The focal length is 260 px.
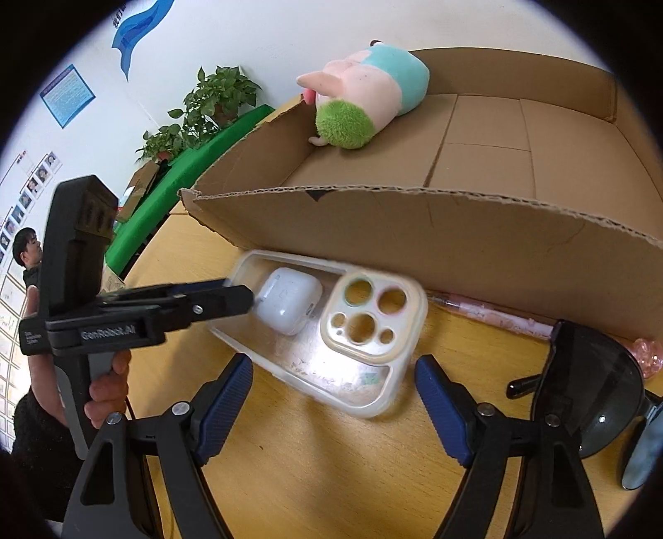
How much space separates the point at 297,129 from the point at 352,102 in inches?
3.42

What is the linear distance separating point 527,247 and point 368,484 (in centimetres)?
12.3

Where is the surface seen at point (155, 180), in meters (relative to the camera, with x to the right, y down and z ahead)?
(-0.987, -0.596, 1.060)

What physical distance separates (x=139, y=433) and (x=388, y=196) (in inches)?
4.57

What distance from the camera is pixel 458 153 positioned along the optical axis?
0.189 metres

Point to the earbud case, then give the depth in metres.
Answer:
(290, 305), 0.157 metres

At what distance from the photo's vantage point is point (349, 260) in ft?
0.481

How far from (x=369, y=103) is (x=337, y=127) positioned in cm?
4.3

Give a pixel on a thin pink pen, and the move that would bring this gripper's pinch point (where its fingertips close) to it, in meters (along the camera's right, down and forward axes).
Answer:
[493,315], offset (0.078, -0.023, -0.020)

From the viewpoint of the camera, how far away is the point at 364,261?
139 millimetres

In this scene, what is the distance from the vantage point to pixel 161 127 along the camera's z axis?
4.506 feet

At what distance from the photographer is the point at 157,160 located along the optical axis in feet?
4.838

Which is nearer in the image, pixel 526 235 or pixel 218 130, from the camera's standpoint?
pixel 526 235

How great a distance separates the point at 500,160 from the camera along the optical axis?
16.4 centimetres

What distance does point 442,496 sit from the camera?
81 millimetres

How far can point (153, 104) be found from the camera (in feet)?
3.867

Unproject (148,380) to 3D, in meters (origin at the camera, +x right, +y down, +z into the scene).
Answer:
(-0.197, 0.097, 0.206)

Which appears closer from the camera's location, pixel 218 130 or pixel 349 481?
pixel 349 481

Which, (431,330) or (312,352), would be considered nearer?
(431,330)
